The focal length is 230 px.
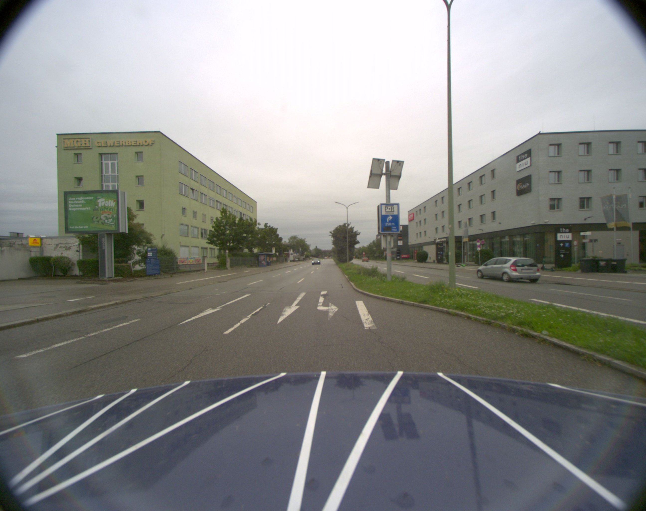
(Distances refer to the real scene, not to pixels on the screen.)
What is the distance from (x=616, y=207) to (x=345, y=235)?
3211 cm

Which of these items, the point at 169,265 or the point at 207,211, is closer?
the point at 169,265

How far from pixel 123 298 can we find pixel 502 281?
21401 millimetres

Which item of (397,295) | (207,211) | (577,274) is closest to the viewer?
(397,295)

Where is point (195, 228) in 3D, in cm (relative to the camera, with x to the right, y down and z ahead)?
(-2214, -508, 3882)

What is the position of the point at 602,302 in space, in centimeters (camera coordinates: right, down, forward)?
(961, 154, 784)

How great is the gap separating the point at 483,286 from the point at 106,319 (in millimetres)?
16373

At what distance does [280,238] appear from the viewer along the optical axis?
2257 inches

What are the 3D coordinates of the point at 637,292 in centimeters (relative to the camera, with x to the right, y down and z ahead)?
(1391, 151, 1008)

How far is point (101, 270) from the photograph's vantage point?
14.8 meters

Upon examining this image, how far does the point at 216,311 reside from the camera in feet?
25.7

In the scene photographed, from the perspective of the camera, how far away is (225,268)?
96.2 ft

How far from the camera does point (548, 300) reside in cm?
826

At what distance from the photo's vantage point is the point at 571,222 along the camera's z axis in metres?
26.1

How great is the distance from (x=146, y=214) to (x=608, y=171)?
57.0m

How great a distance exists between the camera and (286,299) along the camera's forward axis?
948cm

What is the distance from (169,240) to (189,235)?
4.79 metres

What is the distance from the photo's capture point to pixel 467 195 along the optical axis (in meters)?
40.2

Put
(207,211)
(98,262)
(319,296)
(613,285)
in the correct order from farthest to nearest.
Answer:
(207,211) > (98,262) > (613,285) > (319,296)

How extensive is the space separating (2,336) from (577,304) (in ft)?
55.4

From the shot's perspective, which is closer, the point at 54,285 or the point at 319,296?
the point at 319,296

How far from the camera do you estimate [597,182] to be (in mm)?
25881

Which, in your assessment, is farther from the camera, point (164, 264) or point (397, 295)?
point (164, 264)
